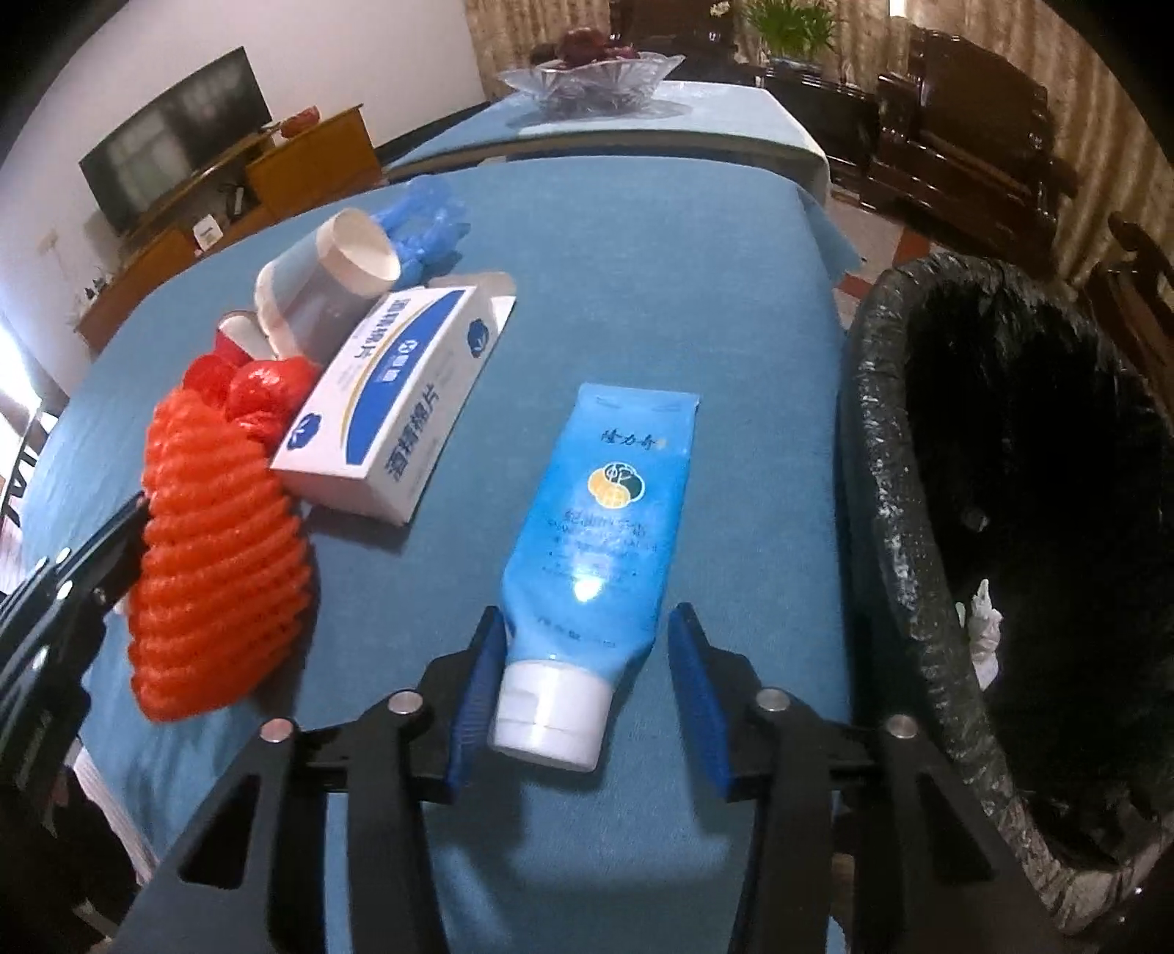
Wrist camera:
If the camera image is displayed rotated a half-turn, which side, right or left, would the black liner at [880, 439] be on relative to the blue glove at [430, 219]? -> left
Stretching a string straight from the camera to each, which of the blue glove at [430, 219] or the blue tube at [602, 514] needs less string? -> the blue tube
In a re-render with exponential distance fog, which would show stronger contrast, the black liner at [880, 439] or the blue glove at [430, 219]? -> the black liner
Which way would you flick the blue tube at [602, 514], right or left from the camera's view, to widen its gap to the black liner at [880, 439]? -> left
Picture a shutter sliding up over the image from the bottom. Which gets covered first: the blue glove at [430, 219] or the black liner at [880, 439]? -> the black liner
